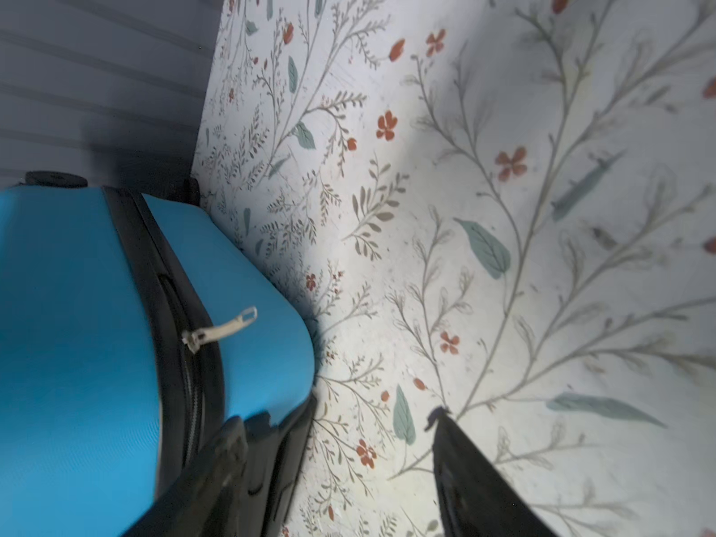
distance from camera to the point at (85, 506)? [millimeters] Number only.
133
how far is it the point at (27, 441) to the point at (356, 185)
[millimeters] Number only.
202
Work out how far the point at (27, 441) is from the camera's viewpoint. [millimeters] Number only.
117
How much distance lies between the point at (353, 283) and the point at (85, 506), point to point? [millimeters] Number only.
174
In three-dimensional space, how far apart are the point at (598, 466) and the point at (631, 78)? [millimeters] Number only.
133
